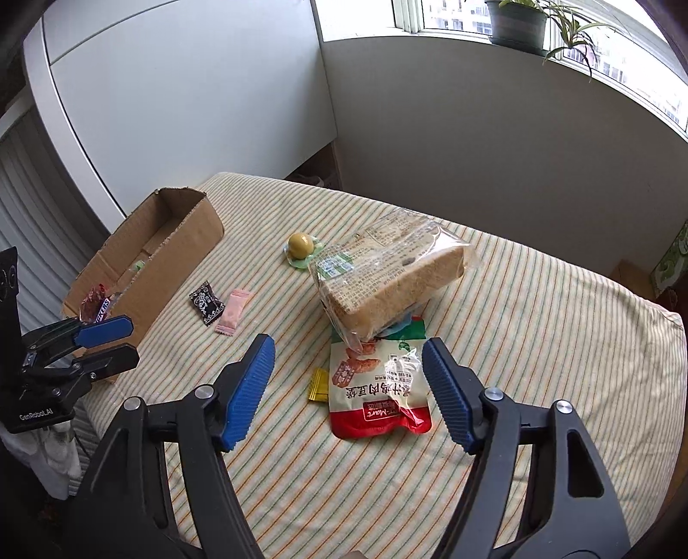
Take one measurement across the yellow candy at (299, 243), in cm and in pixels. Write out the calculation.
Actual span ≈ 2.8 cm
Edge pixels: (297, 232), (304, 258)
Apparent span = √((304 - 297)² + (258 - 232)²) = 27 px
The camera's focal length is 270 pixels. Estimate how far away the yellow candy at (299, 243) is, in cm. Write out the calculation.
Distance = focal length × actual span / apparent span = 270 × 2.8 / 27 = 28.0 cm
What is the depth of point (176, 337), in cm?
22.8
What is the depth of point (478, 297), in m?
0.215
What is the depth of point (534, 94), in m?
0.359
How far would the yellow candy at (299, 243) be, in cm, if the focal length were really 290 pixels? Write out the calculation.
Distance = focal length × actual span / apparent span = 290 × 2.8 / 27 = 30.1 cm
